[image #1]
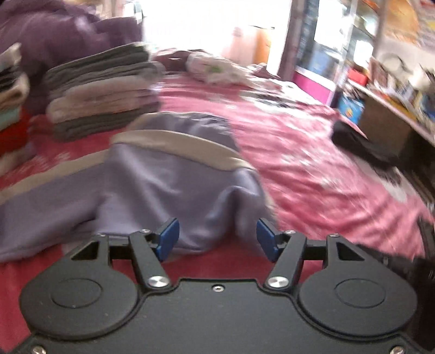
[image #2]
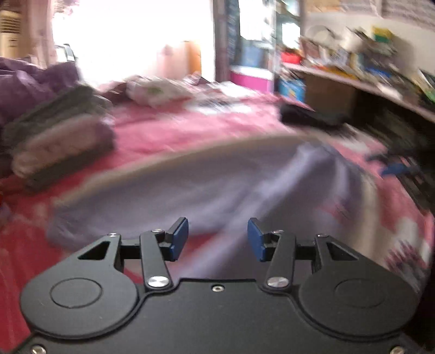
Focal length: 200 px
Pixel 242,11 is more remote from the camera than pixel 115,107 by 0.836 meters.
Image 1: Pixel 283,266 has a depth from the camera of 0.069 meters.
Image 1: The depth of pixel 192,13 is 2.394 meters.
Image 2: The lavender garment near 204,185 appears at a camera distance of 0.303 meters.
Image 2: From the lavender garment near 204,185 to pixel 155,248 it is 0.221 meters.
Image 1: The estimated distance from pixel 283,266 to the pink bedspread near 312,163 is 0.338 meters.
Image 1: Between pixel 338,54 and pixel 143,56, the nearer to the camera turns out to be pixel 143,56.
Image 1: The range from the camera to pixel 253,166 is 0.330 meters.
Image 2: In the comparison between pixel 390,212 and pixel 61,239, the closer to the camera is pixel 61,239.
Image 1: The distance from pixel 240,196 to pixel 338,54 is 1.934 meters.
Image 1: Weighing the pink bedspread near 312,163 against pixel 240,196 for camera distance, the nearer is pixel 240,196.
